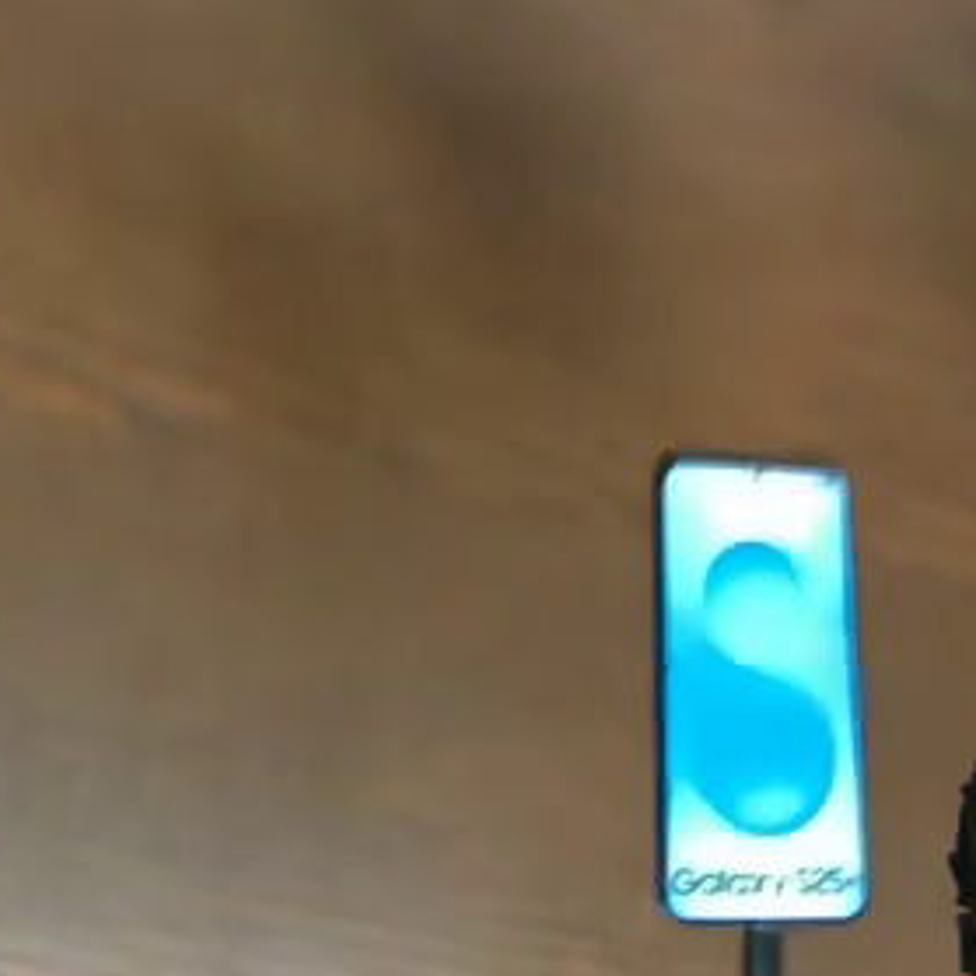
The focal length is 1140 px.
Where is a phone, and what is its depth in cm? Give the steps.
Pixel: (760, 750)
Endpoints: (758, 462), (763, 920)
Apparent size = sqrt((763 - 758)**2 + (920 - 462)**2) = 458 px
True size ~ 15.9 cm
Distance from the camera = focal length * true size / apparent size = 1140 * 15.9 / 458 = 39.6 cm
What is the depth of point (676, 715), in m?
0.395
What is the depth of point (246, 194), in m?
0.416
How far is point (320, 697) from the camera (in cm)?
37.6
